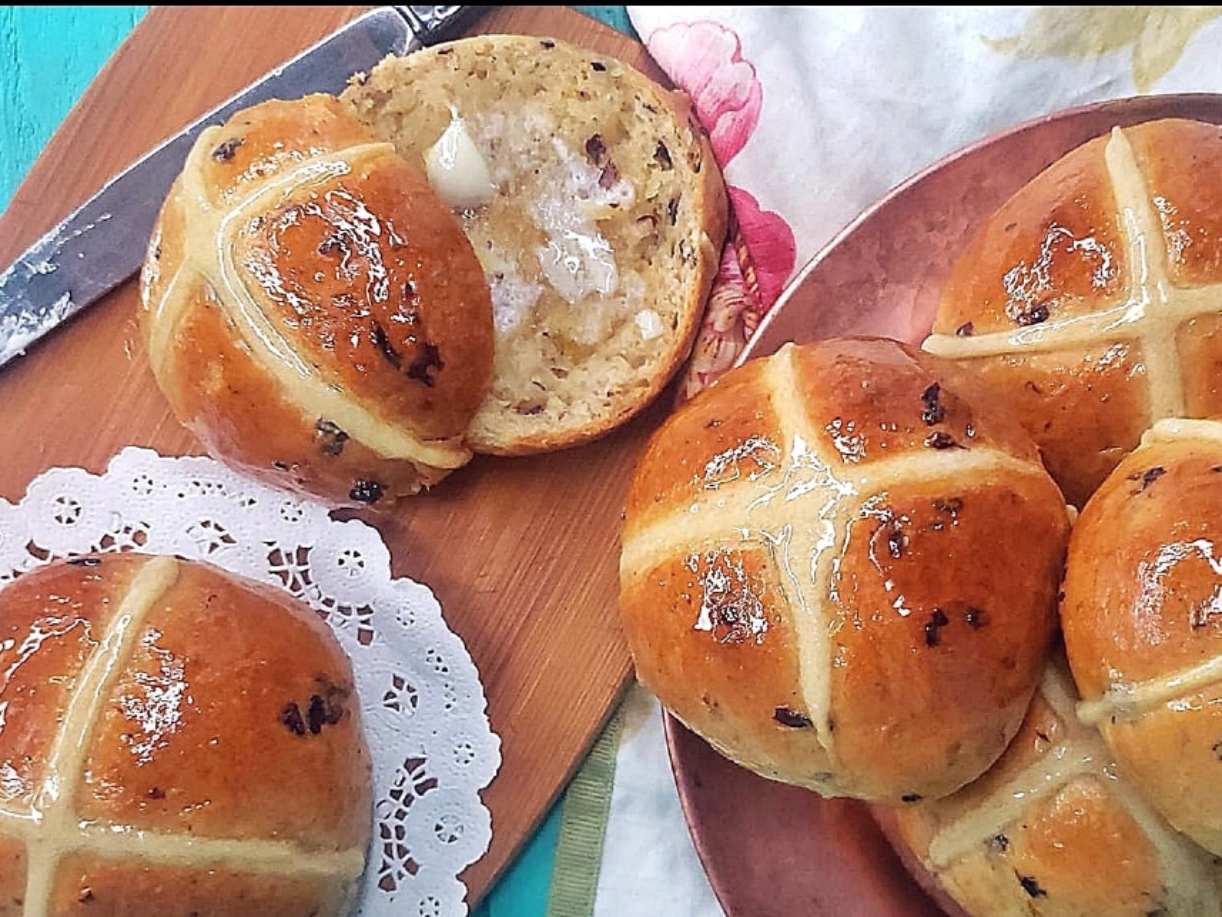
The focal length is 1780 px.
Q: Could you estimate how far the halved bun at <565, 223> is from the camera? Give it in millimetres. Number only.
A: 371
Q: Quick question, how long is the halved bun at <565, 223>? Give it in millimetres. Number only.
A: 84
